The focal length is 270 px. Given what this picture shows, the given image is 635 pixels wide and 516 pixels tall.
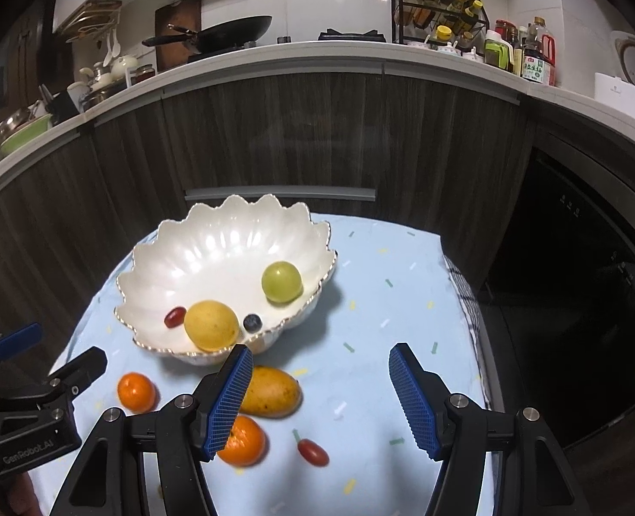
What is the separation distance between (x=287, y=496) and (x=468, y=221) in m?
0.772

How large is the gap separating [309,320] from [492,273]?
0.699 metres

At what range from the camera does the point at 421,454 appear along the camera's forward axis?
0.173 meters

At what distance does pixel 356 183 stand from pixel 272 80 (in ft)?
1.135

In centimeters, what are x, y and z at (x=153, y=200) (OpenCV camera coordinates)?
(-56.8, -21.2, 78.5)

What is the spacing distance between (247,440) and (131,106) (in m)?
0.893

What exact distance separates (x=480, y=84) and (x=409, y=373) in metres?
0.675

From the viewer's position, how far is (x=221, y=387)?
3.16 inches

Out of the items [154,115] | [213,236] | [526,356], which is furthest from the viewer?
[154,115]

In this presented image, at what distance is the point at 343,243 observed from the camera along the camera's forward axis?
41.6 cm

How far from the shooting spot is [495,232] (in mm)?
678

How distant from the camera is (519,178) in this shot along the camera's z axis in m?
0.535

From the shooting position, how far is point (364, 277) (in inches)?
14.04

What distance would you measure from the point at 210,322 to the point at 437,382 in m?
0.217

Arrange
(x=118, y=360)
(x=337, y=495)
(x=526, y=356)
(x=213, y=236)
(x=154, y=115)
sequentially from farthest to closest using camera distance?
1. (x=154, y=115)
2. (x=526, y=356)
3. (x=213, y=236)
4. (x=118, y=360)
5. (x=337, y=495)

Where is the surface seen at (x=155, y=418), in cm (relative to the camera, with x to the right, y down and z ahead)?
(-5.5, 5.2, 6.4)

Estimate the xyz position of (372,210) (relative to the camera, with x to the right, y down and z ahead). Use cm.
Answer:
(15.3, -13.5, 72.1)

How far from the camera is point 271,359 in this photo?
26.5 cm

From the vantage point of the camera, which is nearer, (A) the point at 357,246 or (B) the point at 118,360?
(B) the point at 118,360

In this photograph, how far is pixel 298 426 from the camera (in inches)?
8.13

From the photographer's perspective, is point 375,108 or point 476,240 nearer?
point 375,108

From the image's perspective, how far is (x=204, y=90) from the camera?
54.6 centimetres

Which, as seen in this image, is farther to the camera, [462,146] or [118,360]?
[462,146]
